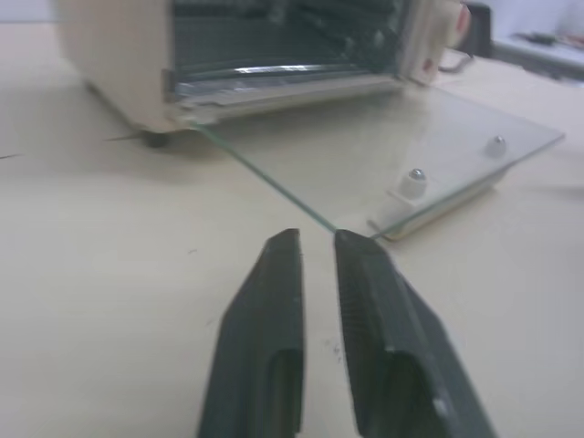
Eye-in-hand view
> What is the depth separation between the spot at pixel (x=427, y=233) and the spot at pixel (x=416, y=84), the farther of the two?
Close to 7.2 inches.
> Give me the range from the camera to the spot at pixel (x=317, y=85).
Roughly 10.9 inches.
> Which one is deeper in the image, the spot at pixel (x=172, y=78) or the spot at pixel (x=370, y=33)?
It's the spot at pixel (x=370, y=33).
> How much distance lies between the spot at pixel (x=317, y=85) and the spot at pixel (x=223, y=101), point to point?
The distance is about 3.6 inches.
